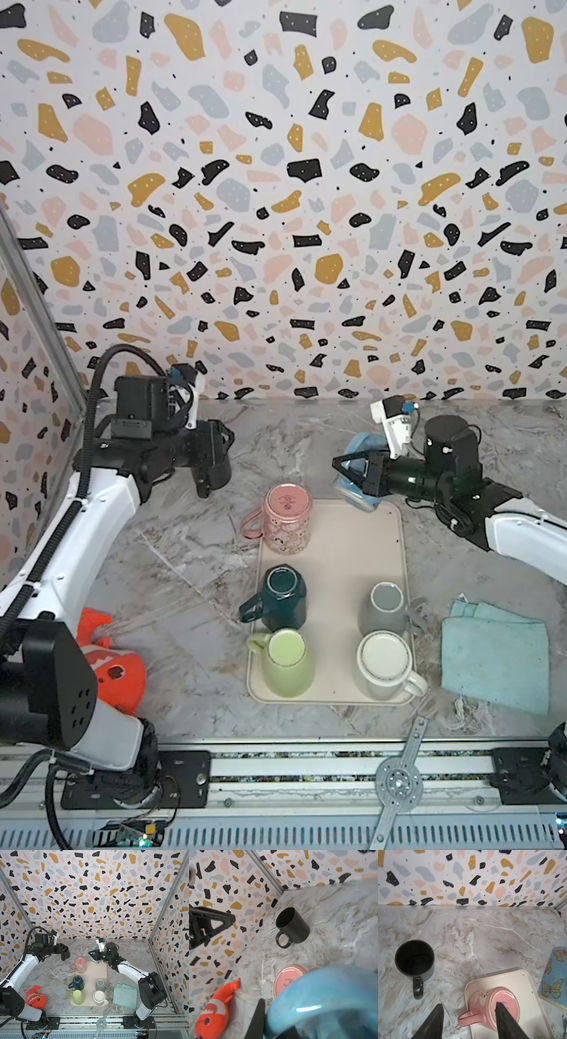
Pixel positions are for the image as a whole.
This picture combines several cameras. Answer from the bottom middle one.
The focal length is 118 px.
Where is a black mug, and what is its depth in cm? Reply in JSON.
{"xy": [293, 925], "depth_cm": 36.4}
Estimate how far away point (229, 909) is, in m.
0.64
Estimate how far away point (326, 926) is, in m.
0.38
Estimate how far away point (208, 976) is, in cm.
66.1
